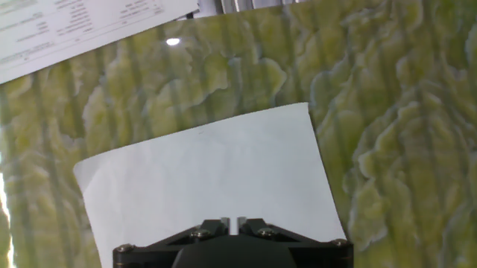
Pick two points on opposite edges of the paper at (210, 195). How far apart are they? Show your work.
True span ≈ 29.5 cm
Endpoints: (91, 223), (323, 169)
Span in pixels = √((323 - 91)² + (223 - 169)²) = 238 px
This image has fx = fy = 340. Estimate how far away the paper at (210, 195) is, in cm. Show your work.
Depth = focal length · true span / span in pixels = 340 · 29.5 / 238 = 42.1 cm
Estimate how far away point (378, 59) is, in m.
0.45
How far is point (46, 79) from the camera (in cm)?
41.1
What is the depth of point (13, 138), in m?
0.40
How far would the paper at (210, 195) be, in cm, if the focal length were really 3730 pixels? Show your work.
Depth = focal length · true span / span in pixels = 3730 · 29.5 / 238 = 462.3 cm
